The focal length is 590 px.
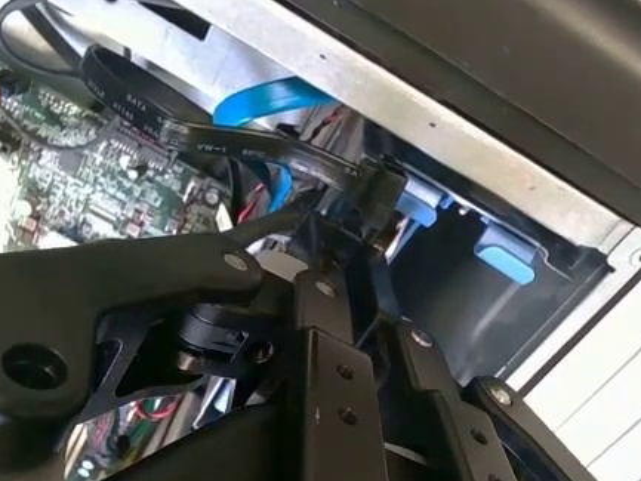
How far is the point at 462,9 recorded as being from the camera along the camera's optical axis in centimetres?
12.2

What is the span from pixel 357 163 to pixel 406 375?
0.056 metres

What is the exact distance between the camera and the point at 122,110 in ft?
0.452

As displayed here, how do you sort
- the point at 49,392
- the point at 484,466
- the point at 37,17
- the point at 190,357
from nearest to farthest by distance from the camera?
the point at 49,392
the point at 484,466
the point at 190,357
the point at 37,17

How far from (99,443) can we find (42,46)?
0.658 ft

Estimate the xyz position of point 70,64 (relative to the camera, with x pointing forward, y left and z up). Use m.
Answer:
(0.288, 0.121, 0.085)

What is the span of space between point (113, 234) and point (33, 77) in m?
0.087

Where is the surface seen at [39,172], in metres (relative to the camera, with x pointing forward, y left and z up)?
(0.308, 0.148, 0.036)

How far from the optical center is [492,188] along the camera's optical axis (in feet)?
0.451

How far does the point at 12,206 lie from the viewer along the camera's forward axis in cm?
31.7

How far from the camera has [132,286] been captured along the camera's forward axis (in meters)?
0.091

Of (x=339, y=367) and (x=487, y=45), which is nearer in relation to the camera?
(x=339, y=367)

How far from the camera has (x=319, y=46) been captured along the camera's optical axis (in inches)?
5.02

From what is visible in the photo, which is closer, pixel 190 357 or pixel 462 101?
pixel 190 357

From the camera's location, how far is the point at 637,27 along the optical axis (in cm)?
12.6

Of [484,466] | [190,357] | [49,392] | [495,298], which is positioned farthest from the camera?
[495,298]

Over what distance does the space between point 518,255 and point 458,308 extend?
0.055 m

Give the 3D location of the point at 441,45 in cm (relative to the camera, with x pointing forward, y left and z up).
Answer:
(12.4, -2.5, 4.0)

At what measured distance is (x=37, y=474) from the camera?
66 millimetres

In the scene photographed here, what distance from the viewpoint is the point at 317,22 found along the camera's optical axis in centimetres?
12.6

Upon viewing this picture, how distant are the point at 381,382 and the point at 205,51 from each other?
0.131 m

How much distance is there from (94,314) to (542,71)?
0.332 feet

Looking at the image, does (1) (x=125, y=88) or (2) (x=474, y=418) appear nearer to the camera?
(2) (x=474, y=418)
